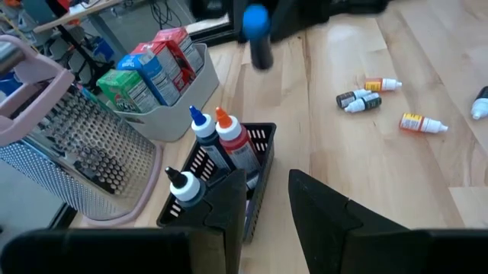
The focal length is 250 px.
[request] What is the Euclidean distance from the gripper fingertips to the small white-capped bottle located at (367, 103)?
A: 0.293 m B: 0.139 m
[reply] A
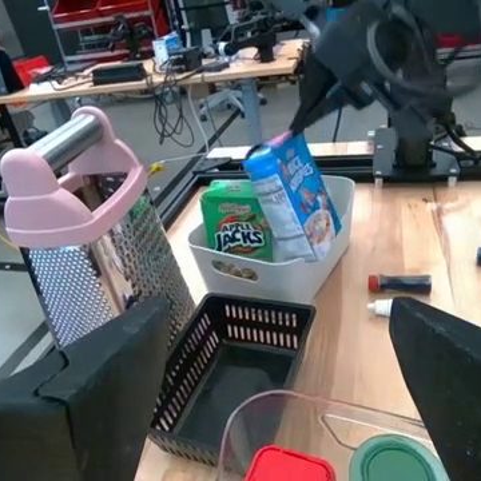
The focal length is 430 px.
[request] What is the Euclidean distance from the gripper fingertips to the tray located at (235, 354)?
A: 0.221 m B: 0.509 m C: 0.335 m
[reply] C
